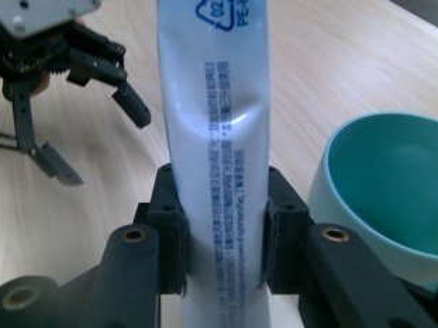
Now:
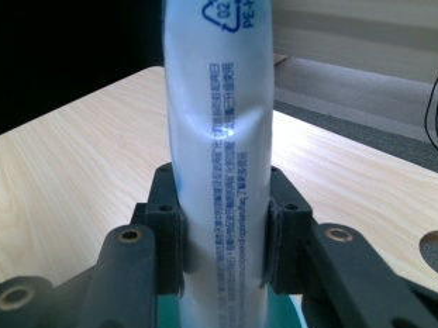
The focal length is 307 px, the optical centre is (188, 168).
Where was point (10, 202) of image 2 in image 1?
[146, 56]
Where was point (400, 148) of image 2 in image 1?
out of view
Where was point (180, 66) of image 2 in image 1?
moved
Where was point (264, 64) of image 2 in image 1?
moved
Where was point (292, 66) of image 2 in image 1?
out of view
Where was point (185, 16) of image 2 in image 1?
moved
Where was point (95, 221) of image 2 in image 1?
hidden
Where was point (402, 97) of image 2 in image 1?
out of view
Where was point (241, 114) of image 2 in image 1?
moved
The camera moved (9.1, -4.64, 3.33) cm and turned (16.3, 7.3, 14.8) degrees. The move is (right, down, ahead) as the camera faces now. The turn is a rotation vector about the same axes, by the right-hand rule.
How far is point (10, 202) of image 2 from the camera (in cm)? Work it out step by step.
In image 1: (146, 56)
Lens distortion: small
Corrected for the turn = (146, 56) rotated by (-16.3, -7.3, -14.8) degrees = (93, 164)
Disparity in x = 93 - 10 = 83 px
Pixels from centre = 93 - 188 = -95 px
Depth = (focal length * move right - pixels from centre * move ahead) / disparity = (307 * 9.1 - (-95) * 3.33) / 83 = (2793.7 - (-316.35)) / 83 = 3110.05 / 83 = 37.5 cm
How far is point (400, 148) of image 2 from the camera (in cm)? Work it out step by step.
In image 1: out of view, so can't triangulate
Estimated depth ≈ 126.8 cm
